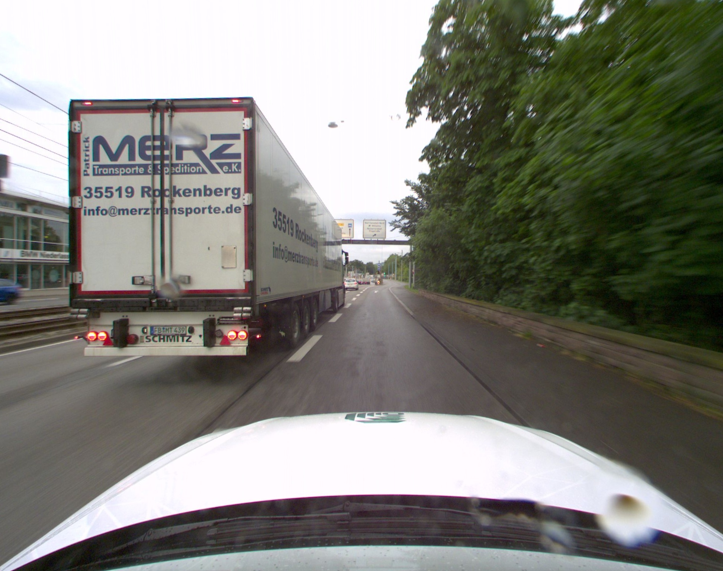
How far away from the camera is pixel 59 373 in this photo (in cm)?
608

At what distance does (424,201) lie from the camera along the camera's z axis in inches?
1131

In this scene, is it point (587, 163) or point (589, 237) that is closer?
point (587, 163)

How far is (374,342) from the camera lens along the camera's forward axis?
27.8 ft

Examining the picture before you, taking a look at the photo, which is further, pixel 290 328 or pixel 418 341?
pixel 418 341

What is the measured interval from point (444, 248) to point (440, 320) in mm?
7165

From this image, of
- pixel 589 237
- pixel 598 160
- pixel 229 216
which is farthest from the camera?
pixel 589 237

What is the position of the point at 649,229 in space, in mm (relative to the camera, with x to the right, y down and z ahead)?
(3874, -739, 4762)

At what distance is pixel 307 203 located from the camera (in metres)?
8.93

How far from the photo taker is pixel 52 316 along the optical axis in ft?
44.7

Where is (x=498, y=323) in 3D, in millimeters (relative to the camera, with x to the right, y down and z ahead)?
(3933, 1068, 10335)

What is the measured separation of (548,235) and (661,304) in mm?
3017

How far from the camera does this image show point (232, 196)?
14.2ft

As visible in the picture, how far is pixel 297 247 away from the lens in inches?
308

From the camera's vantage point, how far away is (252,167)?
4908 mm

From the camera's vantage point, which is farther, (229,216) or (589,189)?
(589,189)

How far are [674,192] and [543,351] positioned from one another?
10.8 feet

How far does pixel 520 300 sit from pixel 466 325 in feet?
6.97

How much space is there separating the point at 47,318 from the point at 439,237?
16071 mm

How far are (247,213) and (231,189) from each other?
526mm

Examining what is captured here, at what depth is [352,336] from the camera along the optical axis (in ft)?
30.6

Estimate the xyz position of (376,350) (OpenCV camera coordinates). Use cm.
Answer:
(30, 134, 753)

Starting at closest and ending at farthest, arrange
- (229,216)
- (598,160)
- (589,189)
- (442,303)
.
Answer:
(229,216)
(598,160)
(589,189)
(442,303)
